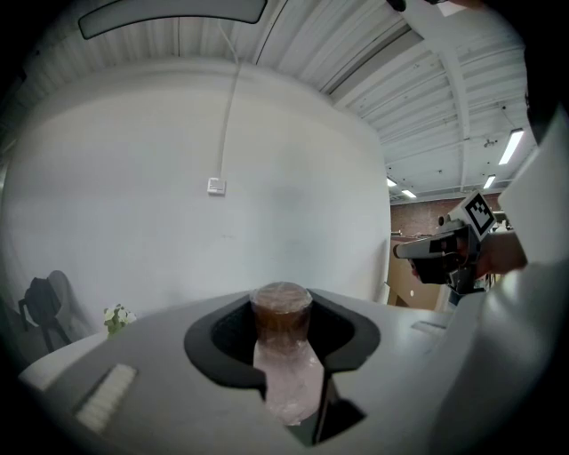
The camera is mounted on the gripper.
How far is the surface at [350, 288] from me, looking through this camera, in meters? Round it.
about 1.07m

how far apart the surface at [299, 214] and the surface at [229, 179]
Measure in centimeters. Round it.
about 47cm

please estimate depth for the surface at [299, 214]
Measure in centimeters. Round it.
about 86cm

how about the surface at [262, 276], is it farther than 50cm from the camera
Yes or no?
yes

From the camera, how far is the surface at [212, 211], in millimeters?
about 636mm

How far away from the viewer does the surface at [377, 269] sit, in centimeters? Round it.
about 127cm

